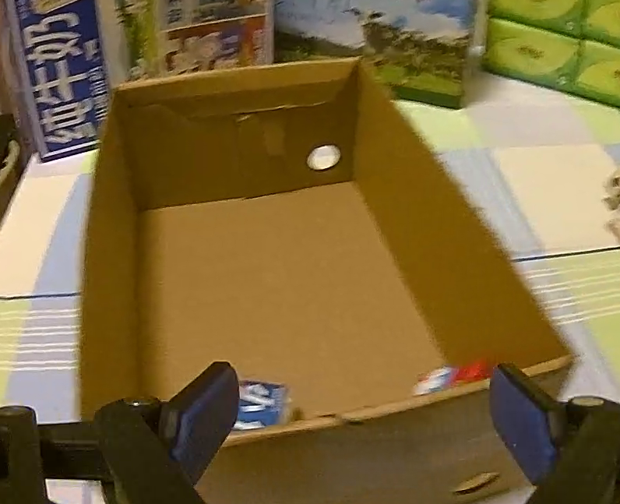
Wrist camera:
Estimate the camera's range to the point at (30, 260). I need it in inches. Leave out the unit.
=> 18.8
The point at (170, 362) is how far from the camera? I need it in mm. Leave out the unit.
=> 397
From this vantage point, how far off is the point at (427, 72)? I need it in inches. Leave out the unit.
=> 25.5
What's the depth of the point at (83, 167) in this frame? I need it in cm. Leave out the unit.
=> 57.9
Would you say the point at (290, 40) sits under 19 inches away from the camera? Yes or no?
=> No
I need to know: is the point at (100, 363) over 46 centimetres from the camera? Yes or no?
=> No
